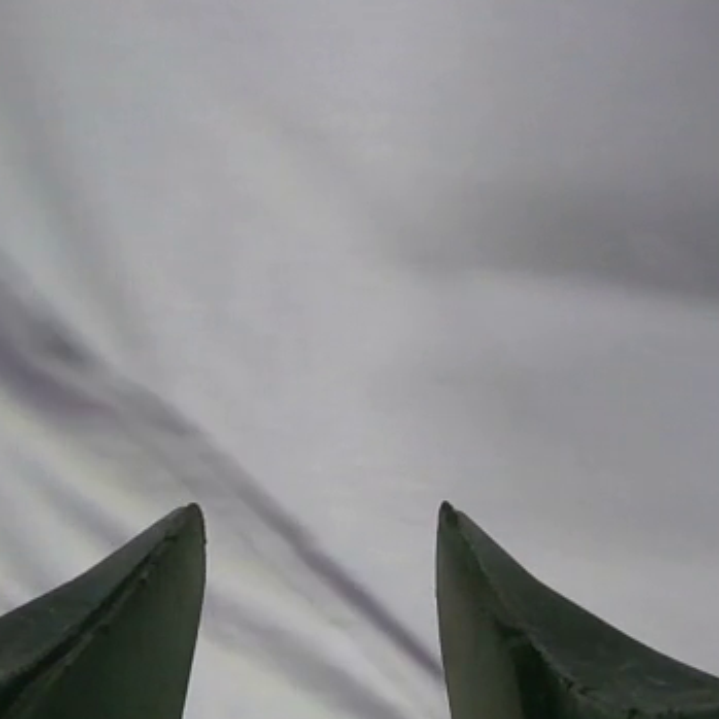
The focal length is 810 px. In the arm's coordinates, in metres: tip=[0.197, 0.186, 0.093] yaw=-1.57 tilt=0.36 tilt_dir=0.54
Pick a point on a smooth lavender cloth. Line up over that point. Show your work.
Smooth lavender cloth: pixel (392, 248)
Where the gripper would land: (389, 332)
Gap right in the picture ≈ 0.000 m
Gap up in the picture ≈ 0.023 m
Picture right, in the arm's axes = (cos(yaw), sin(yaw)) = (cos(-1.57), sin(-1.57)) = (0.001, -1.000)
Picture up, in the arm's axes = (-sin(yaw), cos(yaw)) = (1.000, 0.001)
Move = gap right · picture right + gap up · picture up = 0.000 · (0.001, -1.000) + 0.023 · (1.000, 0.001) = (0.023, 0.000) m
New position = tip + move = (0.197, 0.186) + (0.023, 0.000) = (0.220, 0.186) m
Length of the move = √(0.023² + 0.000²) = 0.023 m
Lined up to begin with (within 0.02 m)? 0.023 ≥ 0.02, so no
